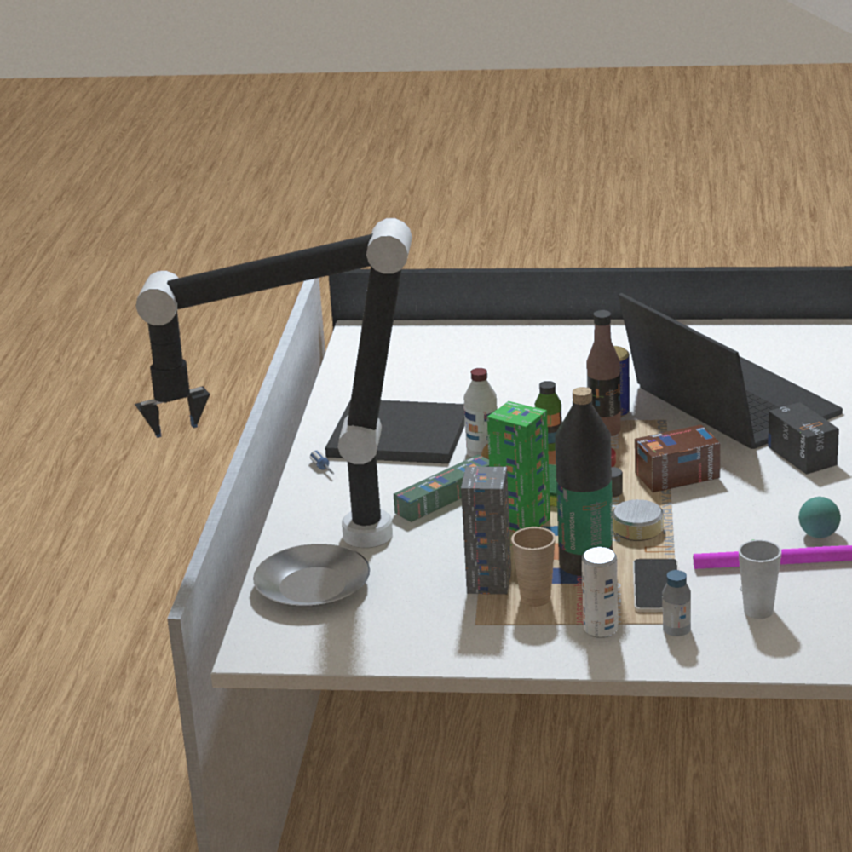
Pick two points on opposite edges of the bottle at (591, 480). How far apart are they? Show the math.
True size ≈ 8.6 cm
Endpoints: (557, 482), (611, 480)
Size in pixels = √((611 − 557)² + (482 − 480)²) = 54 px
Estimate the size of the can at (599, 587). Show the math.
True size ≈ 14.1 cm
Endpoints: (599, 548), (600, 637)
Size in pixels = √((600 − 599)² + (637 − 548)²) = 89 px
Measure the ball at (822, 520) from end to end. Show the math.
True size ≈ 6.7 cm
Endpoints: (805, 502), (834, 532)
Size in pixels = √((834 − 805)² + (532 − 502)²) = 42 px
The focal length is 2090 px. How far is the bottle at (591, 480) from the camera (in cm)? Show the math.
Distance = focal length × true size ÷ size in pixels = 2090 × 8.6 ÷ 54 = 332.9 cm
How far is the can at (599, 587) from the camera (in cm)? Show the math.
Distance = focal length × true size ÷ size in pixels = 2090 × 14.1 ÷ 89 = 331.1 cm
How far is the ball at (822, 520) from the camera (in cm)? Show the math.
Distance = focal length × true size ÷ size in pixels = 2090 × 6.7 ÷ 42 = 333.4 cm
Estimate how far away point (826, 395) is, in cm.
386.2
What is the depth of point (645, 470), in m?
3.59
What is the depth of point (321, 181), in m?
6.91
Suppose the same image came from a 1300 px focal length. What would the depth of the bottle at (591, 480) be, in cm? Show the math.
Distance = focal length × true size ÷ size in pixels = 1300 × 8.6 ÷ 54 = 207.0 cm
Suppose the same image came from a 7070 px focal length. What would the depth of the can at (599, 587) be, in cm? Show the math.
Distance = focal length × true size ÷ size in pixels = 7070 × 14.1 ÷ 89 = 1120.1 cm
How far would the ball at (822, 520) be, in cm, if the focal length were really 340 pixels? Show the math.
Distance = focal length × true size ÷ size in pixels = 340 × 6.7 ÷ 42 = 54.2 cm
